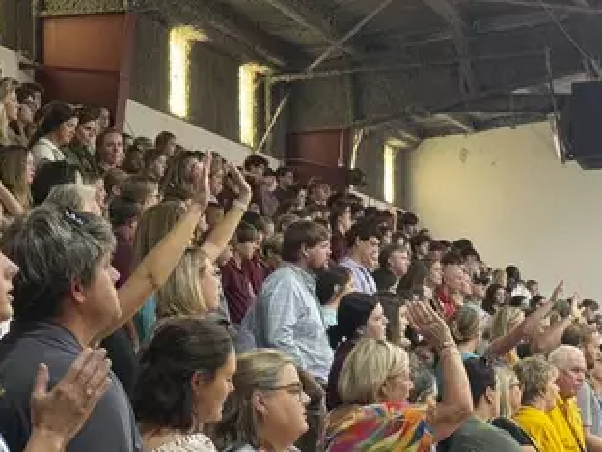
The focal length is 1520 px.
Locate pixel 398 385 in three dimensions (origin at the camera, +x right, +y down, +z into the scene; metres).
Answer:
(0.35, 0.58, 5.54)

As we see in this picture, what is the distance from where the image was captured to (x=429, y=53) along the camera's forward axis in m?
20.6

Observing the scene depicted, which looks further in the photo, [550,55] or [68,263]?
[550,55]

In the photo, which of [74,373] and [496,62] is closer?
[74,373]

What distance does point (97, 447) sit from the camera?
3.04 meters

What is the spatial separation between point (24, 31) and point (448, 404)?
1001cm

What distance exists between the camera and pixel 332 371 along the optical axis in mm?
5841

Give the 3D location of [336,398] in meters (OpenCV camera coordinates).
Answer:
(0.14, 0.66, 5.80)

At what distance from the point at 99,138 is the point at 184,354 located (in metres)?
6.86

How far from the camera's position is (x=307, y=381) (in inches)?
222

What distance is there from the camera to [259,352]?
14.9 feet

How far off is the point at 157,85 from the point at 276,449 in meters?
13.0

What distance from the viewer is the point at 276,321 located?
743 cm

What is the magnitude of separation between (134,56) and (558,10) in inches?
230

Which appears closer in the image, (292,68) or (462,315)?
(462,315)

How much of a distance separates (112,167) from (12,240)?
690cm

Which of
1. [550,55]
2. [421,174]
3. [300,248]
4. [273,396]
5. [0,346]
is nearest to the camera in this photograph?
[0,346]

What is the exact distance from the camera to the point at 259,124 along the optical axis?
2075cm

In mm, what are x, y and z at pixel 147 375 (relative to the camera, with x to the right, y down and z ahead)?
(-389, 379, 3836)

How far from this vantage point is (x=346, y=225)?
13801 mm

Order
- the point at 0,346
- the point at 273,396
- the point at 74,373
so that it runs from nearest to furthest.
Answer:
the point at 74,373 → the point at 0,346 → the point at 273,396

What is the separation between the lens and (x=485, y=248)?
27069 mm

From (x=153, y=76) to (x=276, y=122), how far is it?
424 centimetres
